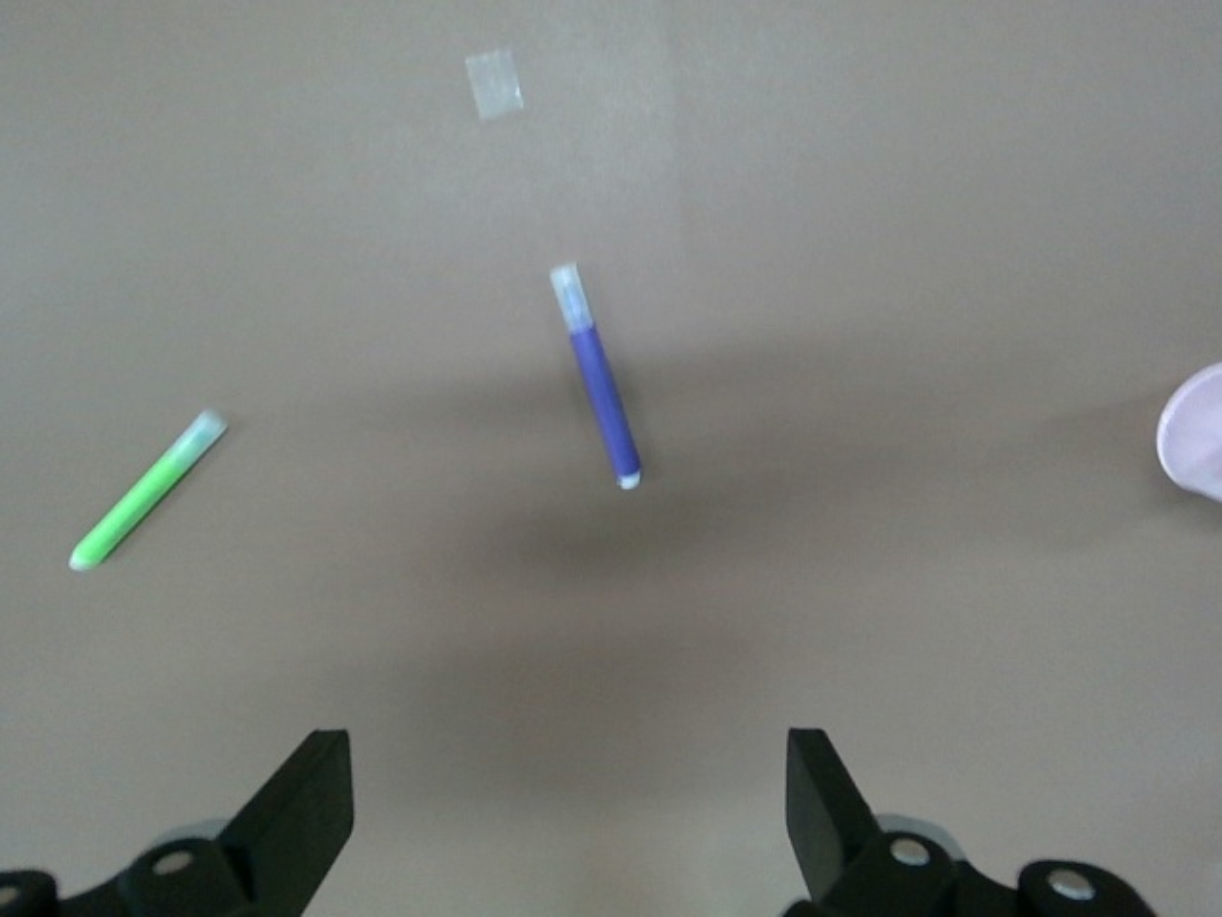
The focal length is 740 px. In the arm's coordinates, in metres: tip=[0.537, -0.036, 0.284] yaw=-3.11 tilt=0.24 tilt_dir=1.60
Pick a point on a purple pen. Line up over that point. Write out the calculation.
Purple pen: pixel (600, 377)
Where the gripper would land: (597, 418)
Gap right in the picture ≈ 0.003 m
Gap up in the picture ≈ 0.024 m
Picture right, in the arm's axes = (cos(yaw), sin(yaw)) = (cos(-3.11), sin(-3.11)) = (-1.000, -0.032)
Picture up, in the arm's axes = (-sin(yaw), cos(yaw)) = (0.032, -1.000)
Move = gap right × picture right + gap up × picture up = 0.003 × (-1.000, -0.032) + 0.024 × (0.032, -1.000) = (-0.002, -0.024) m
Target = tip + move = (0.537, -0.036) + (-0.002, -0.024) = (0.535, -0.060) m
Length of the move = √((-0.002)² + (-0.024)²) = 0.024 m
Lined up already (within 0.02 m)? 0.024 ≥ 0.02, so no
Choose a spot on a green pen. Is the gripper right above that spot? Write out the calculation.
Green pen: pixel (144, 493)
Where the gripper would land: (597, 418)
Gap right in the picture ≈ -0.273 m
Gap up in the picture ≈ -0.040 m
Picture right, in the arm's axes = (cos(yaw), sin(yaw)) = (cos(-3.11), sin(-3.11)) = (-1.000, -0.032)
Picture up, in the arm's axes = (-sin(yaw), cos(yaw)) = (0.032, -1.000)
Move = gap right × picture right + gap up × picture up = -0.273 × (-1.000, -0.032) + (-0.040) × (0.032, -1.000) = (0.272, 0.049) m
Target = tip + move = (0.537, -0.036) + (0.272, 0.049) = (0.809, 0.013) m
Length of the move = √(0.272² + 0.049²) = 0.276 m
Lined up (within 0.02 m)? 0.276 ≥ 0.02, so no
